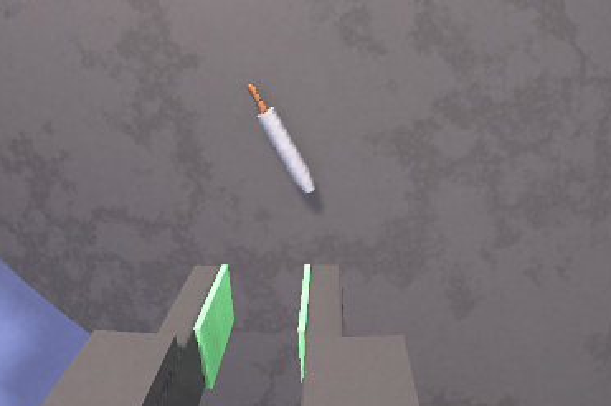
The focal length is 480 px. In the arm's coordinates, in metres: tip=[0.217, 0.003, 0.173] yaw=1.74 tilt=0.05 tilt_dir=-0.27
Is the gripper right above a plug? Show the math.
Plug: pixel (283, 144)
Where the gripper would land: (296, 182)
Error right in the picture ≈ -0.005 m
Error up in the picture ≈ 0.018 m
Picture right, in the arm's axes = (cos(yaw), sin(yaw)) = (cos(1.74), sin(1.74)) = (-0.168, 0.986)
Picture up, in the arm's axes = (-sin(yaw), cos(yaw)) = (-0.986, -0.168)
Move = error right · picture right + error up · picture up = -0.005 · (-0.168, 0.986) + 0.018 · (-0.986, -0.168) = (-0.017, -0.008) m
New position = tip + move = (0.217, 0.003) + (-0.017, -0.008) = (0.200, -0.005) m
Distance to move = √((-0.017)² + (-0.008)²) = 0.019 m
Lined up (within 0.02 m)? 0.019 < 0.02, so yes
